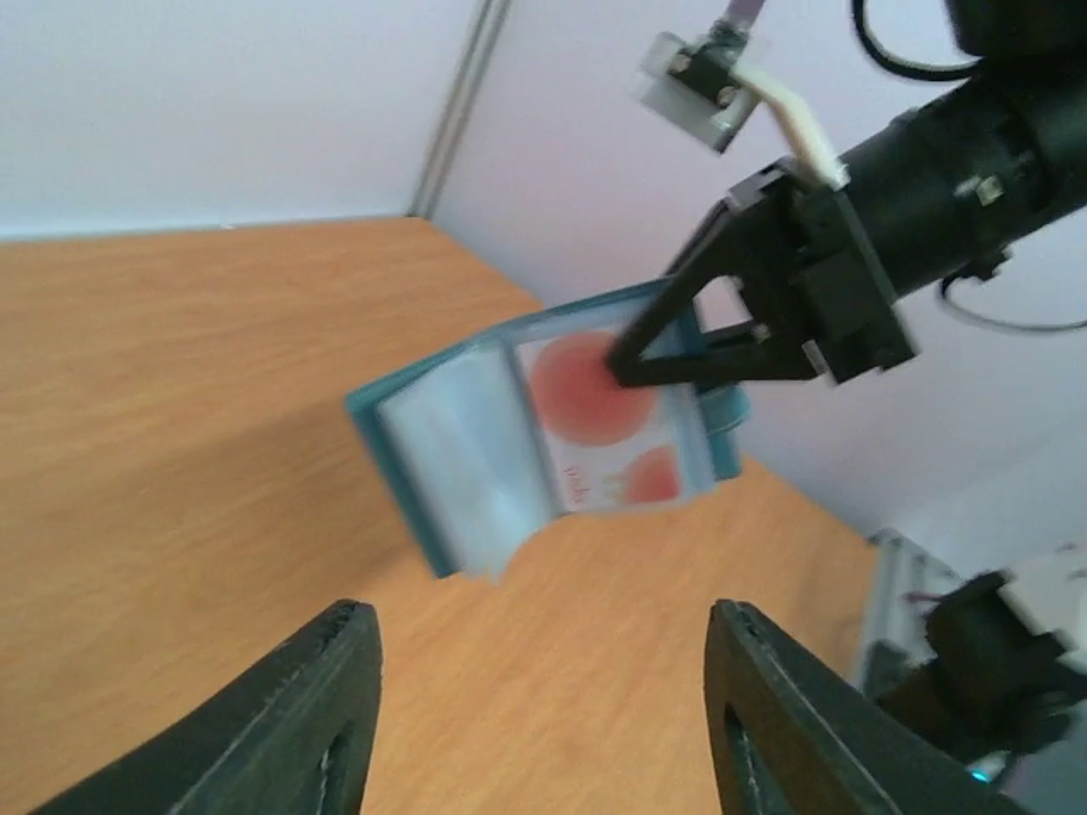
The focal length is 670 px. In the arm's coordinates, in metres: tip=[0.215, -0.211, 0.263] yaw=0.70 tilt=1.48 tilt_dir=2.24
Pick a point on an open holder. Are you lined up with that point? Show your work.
Open holder: pixel (510, 445)
Where the gripper would land if lowered straight down: below the image
Gap right in the image: about 0.022 m
Gap up in the image: about 0.179 m
Image right, in the arm's axes = (cos(yaw), sin(yaw)) = (cos(0.70), sin(0.70)) = (0.765, 0.644)
Image up, in the arm's axes = (-sin(yaw), cos(yaw)) = (-0.644, 0.765)
Move = gap right * image right + gap up * image up = 0.022 * (0.765, 0.644) + 0.179 * (-0.644, 0.765) = (-0.098, 0.151) m
Target = tip + move = (0.215, -0.211) + (-0.098, 0.151) = (0.117, -0.060) m
Length of the move = sqrt((-0.098)^2 + 0.151^2) = 0.180 m
Lined up (within 0.02 m)? 0.180 >= 0.02, so no
